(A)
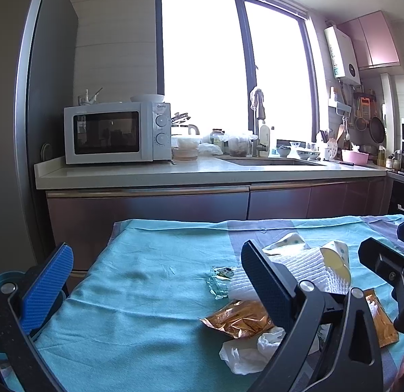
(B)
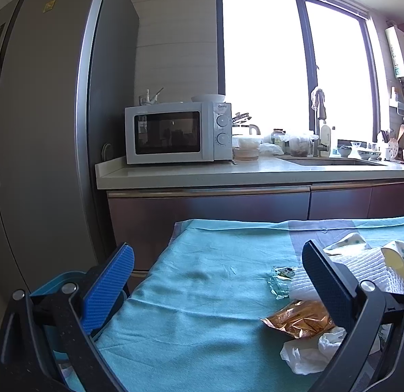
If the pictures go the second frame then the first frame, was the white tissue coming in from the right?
yes

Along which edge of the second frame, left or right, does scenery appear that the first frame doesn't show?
left

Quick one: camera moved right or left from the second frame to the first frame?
right

